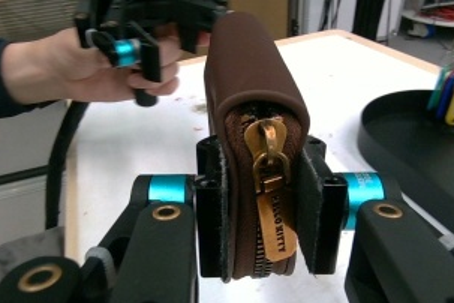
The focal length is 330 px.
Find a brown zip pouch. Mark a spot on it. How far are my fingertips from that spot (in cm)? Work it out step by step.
Where the fingertips would meet: pixel (257, 198), depth ≈ 11.2 cm
Brown zip pouch: pixel (256, 110), depth ≈ 9.7 cm
Forward = object depth - fingertip depth = 9.7 - 11.2 = -1.5 cm
Right of the fingertips ≈ -0.1 cm
Down from the fingertips ≈ -2.7 cm
Distance = √(forward² + right² + down²) = √((-1.5)² + (-0.1)² + (-2.7)²) = 3.1 cm
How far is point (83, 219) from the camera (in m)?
0.299
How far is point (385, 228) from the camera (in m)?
0.068
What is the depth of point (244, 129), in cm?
9.6
